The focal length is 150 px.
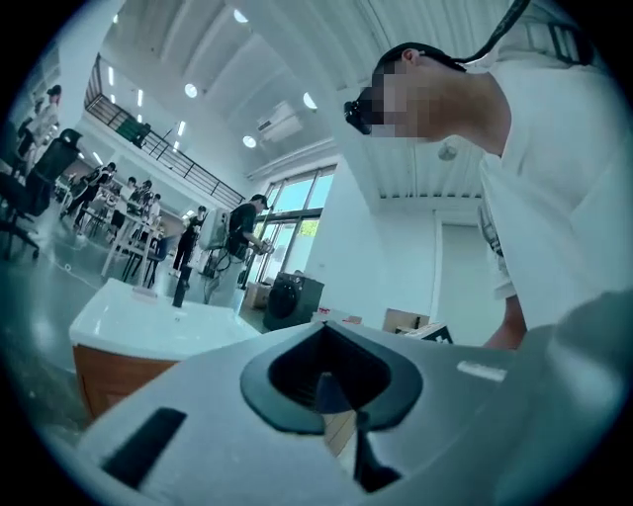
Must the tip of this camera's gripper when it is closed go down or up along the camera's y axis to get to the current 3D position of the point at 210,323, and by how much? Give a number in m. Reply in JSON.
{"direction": "down", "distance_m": 0.244}

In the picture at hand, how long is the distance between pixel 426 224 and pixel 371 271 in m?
1.26

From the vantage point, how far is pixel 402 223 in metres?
2.44

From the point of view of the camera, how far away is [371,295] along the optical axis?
7.461ft

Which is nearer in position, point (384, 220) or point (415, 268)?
point (415, 268)

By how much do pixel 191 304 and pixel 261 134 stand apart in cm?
636.1

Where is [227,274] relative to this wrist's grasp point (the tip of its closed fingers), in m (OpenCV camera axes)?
(-0.863, 0.174, 1.144)

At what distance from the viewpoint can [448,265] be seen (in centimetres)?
190.9

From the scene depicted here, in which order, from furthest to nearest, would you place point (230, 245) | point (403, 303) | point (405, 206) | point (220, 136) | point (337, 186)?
1. point (220, 136)
2. point (337, 186)
3. point (405, 206)
4. point (403, 303)
5. point (230, 245)

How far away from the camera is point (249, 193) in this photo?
21.176ft

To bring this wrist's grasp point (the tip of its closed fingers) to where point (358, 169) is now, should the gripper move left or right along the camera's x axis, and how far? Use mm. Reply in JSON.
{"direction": "right", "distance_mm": 541}

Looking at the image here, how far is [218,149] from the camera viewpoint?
4828 millimetres

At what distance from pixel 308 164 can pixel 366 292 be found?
4.52 meters

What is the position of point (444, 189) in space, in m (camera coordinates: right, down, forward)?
(2.025, -0.987, 1.883)

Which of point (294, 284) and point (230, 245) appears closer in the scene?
point (230, 245)

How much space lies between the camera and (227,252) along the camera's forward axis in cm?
128.9

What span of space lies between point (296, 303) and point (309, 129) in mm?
5298

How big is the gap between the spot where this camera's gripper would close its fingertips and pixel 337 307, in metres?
2.58

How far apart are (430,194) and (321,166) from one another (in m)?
3.66

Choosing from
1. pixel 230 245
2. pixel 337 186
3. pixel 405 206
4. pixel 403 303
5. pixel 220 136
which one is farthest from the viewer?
pixel 220 136

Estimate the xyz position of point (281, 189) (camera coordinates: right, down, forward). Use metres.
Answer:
(-1.498, -2.407, 5.523)

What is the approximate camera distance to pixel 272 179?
5883 mm

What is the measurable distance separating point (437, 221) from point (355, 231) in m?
1.50

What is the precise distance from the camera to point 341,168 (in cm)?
384.6

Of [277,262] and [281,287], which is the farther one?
[277,262]

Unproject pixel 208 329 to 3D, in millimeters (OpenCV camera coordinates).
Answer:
(-410, 294, 434)

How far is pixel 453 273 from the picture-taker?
182.9 centimetres
